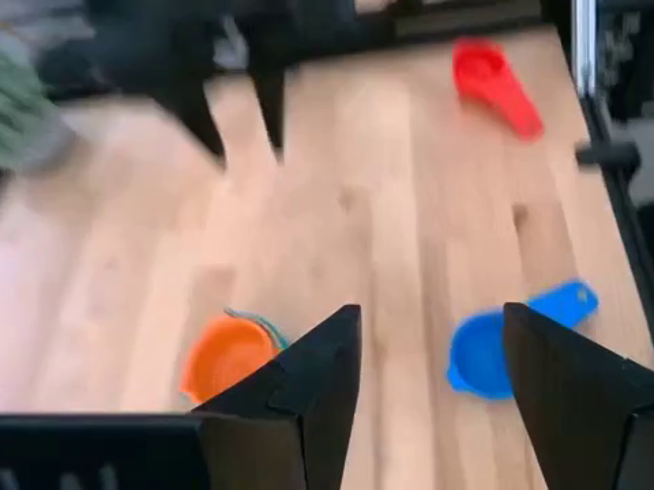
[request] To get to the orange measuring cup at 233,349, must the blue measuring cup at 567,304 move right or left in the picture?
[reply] Left.
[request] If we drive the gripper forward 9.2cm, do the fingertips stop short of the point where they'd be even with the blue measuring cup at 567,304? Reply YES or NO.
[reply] YES.
